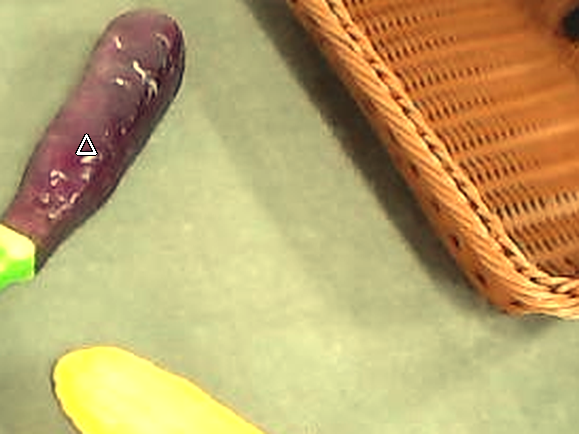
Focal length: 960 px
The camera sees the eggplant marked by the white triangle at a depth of 393 millimeters.
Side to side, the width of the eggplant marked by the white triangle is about 35 millimeters.
